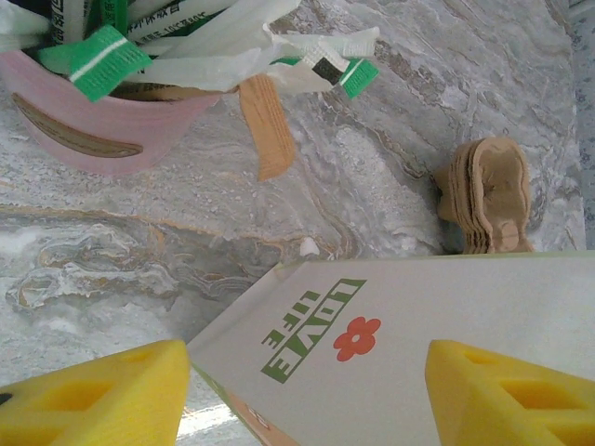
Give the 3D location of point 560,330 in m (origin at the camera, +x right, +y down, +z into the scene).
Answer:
(0.090, 0.037, 0.125)

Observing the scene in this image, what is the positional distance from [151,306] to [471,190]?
321mm

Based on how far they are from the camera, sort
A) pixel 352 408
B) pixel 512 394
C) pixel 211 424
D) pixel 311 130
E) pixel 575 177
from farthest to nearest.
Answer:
pixel 575 177
pixel 311 130
pixel 211 424
pixel 352 408
pixel 512 394

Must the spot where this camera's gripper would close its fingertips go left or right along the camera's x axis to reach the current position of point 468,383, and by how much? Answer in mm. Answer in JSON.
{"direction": "right", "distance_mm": 31}

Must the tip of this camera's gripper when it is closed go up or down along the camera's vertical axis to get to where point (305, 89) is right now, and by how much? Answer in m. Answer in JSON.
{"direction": "up", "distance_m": 0.075}

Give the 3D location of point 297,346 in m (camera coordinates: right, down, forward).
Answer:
(-0.002, 0.065, 0.195)

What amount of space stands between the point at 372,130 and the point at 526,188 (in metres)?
0.20

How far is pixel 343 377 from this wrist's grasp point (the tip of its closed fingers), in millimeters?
70

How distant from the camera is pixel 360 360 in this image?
0.522ft

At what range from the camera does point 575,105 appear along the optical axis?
2.123ft

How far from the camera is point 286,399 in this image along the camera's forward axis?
6.41 inches

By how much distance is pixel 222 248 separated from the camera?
302 mm

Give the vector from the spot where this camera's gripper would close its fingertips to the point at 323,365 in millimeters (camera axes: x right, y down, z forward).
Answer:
(8, 31, 76)

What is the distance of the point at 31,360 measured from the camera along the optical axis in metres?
0.23

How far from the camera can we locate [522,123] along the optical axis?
21.72 inches

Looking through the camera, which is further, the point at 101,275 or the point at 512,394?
the point at 101,275

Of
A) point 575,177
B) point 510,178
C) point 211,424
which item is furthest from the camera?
point 575,177

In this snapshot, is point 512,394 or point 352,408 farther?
point 352,408

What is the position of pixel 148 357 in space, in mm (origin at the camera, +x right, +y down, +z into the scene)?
(-34, 29, 79)

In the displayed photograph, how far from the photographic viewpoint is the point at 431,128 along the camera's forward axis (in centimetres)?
44.4

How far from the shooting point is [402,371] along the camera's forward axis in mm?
142

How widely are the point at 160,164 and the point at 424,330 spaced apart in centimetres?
22.2

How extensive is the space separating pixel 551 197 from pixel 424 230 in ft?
1.02

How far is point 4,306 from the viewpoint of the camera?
0.744 ft

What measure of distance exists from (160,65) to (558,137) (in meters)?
0.69

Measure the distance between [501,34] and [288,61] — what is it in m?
0.57
